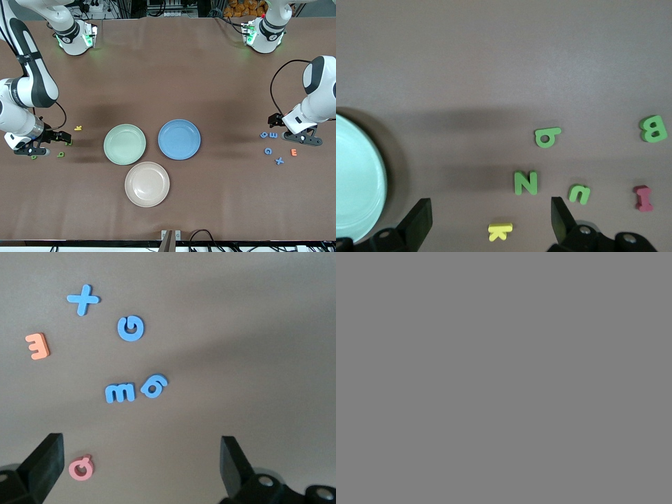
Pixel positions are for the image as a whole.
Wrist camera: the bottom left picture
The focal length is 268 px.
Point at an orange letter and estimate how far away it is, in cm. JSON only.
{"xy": [38, 346], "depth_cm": 33.3}
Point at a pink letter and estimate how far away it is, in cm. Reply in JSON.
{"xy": [80, 467], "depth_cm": 36.7}
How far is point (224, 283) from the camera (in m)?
0.324
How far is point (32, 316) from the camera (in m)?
0.332
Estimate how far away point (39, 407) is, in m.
0.357
